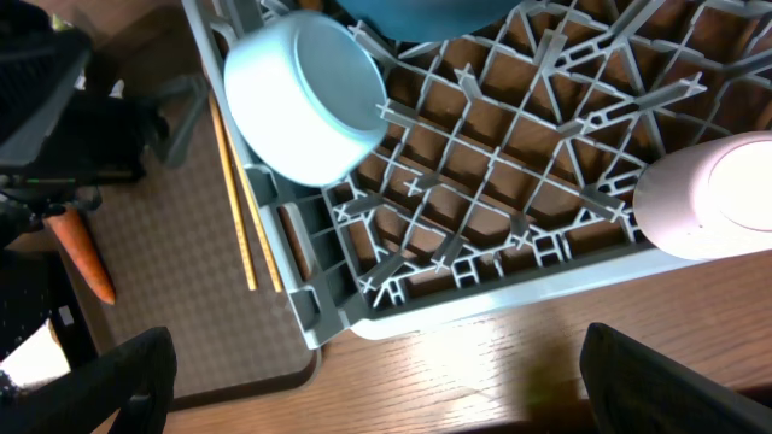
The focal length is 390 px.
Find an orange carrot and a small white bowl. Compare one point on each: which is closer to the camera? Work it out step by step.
Orange carrot: at (100, 287), depth ≈ 45.9 cm
Small white bowl: at (304, 82), depth ≈ 22.0 cm
Depths: 22.0 < 45.9
Closer: small white bowl
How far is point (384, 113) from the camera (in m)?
0.254
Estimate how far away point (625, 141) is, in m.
0.276
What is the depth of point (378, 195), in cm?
34.0
